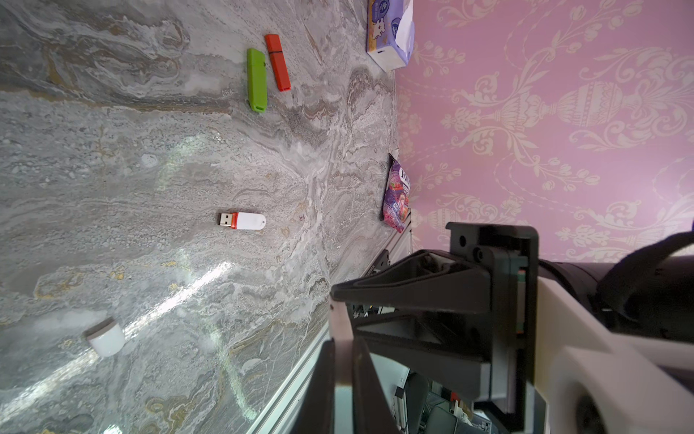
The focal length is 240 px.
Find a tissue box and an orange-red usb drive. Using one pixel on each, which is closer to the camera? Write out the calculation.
Tissue box: at (391, 26), depth ≈ 43.8 cm
Orange-red usb drive: at (271, 38), depth ≈ 27.4 cm
Comparison: 27.4 < 43.8
Answer: orange-red usb drive
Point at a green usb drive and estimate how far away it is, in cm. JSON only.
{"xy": [256, 58], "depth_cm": 25.9}
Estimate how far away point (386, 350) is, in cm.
12.7
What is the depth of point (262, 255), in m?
0.30
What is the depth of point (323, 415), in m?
0.06
